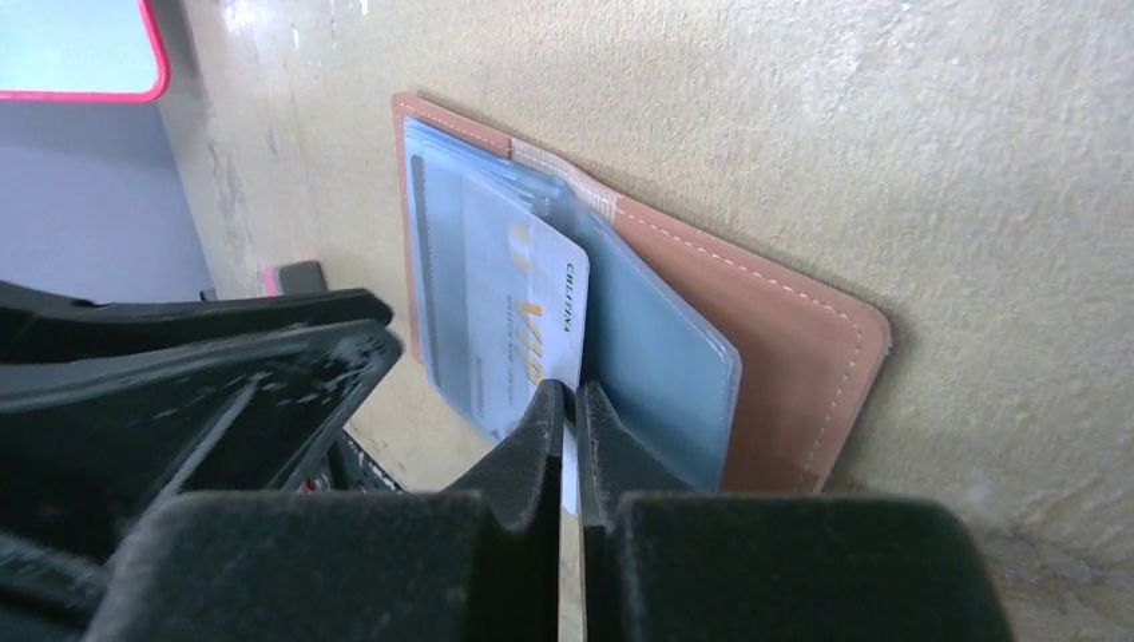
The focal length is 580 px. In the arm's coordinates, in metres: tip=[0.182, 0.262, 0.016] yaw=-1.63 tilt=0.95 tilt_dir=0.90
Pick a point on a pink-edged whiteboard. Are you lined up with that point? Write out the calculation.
Pink-edged whiteboard: pixel (80, 46)
Where the gripper would land if lowered straight down: (600, 377)
Offset right in the image ~ -0.409 m
Offset up in the image ~ 0.096 m
Image right, in the arm's axes = (cos(yaw), sin(yaw)) = (cos(-1.63), sin(-1.63)) = (-0.059, -0.998)
Image up, in the arm's axes = (-sin(yaw), cos(yaw)) = (0.998, -0.059)
Move = offset right * image right + offset up * image up = -0.409 * (-0.059, -0.998) + 0.096 * (0.998, -0.059) = (0.120, 0.403) m
Goal = tip + move = (0.182, 0.262) + (0.120, 0.403) = (0.302, 0.665) m
Distance to move = sqrt(0.120**2 + 0.403**2) = 0.420 m
Lined up (within 0.02 m)? 0.420 >= 0.02, so no
